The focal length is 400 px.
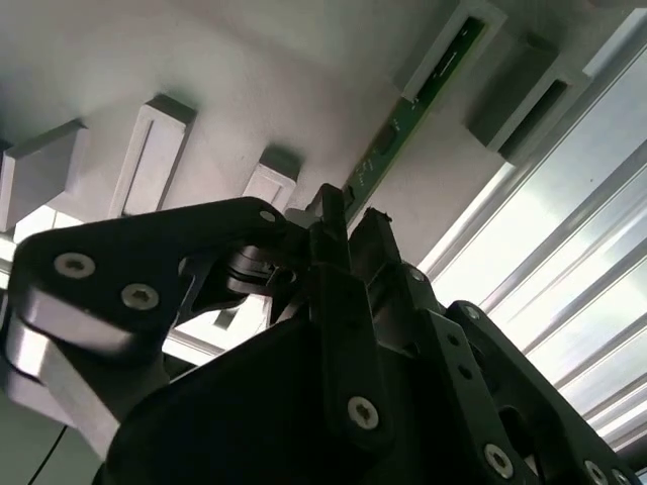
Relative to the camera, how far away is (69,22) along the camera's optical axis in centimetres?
14.4

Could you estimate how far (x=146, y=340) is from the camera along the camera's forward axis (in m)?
0.07

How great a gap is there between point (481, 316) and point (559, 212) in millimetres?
96

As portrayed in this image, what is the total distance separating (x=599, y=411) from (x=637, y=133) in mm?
189

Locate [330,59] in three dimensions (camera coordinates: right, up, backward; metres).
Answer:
(0.003, 0.067, -0.148)

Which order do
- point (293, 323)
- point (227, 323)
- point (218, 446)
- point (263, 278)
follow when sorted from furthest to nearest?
point (227, 323) → point (263, 278) → point (293, 323) → point (218, 446)

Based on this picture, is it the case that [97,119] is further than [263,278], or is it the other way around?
[97,119]

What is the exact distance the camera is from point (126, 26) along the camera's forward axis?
0.14 meters

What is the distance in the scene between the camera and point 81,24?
144 millimetres

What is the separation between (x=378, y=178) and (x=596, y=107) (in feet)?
0.32

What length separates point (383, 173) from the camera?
144 millimetres

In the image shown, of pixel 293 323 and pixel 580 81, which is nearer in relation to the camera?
pixel 293 323

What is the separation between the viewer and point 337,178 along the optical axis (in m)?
0.17

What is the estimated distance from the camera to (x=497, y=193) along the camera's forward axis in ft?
0.60

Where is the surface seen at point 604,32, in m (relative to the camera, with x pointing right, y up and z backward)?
(0.100, 0.074, -0.141)

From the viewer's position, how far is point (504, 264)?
7.95 inches

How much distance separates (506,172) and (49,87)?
0.19 m

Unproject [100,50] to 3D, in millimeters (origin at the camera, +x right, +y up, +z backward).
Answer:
(-83, 71, -148)

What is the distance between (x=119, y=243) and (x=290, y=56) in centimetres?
10.0

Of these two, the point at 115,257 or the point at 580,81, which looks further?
the point at 580,81

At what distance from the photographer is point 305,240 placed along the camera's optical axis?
12.0cm

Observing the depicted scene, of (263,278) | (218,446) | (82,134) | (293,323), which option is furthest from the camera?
(82,134)

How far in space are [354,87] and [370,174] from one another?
1.33 inches
